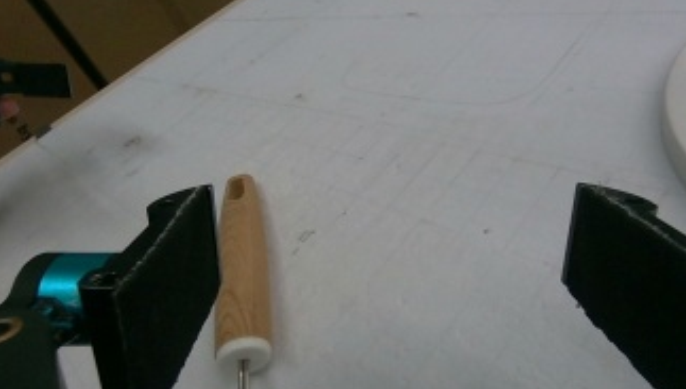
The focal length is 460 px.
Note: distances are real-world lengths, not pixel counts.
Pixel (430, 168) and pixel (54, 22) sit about one thousand seven hundred ninety-seven millimetres from each other.
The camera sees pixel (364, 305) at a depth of one hundred seventy-nine millimetres.
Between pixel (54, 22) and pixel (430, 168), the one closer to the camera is pixel (430, 168).
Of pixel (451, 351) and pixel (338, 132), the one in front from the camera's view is pixel (451, 351).
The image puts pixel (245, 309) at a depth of one hundred seventy-six millimetres.
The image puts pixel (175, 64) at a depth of five hundred ten millimetres.
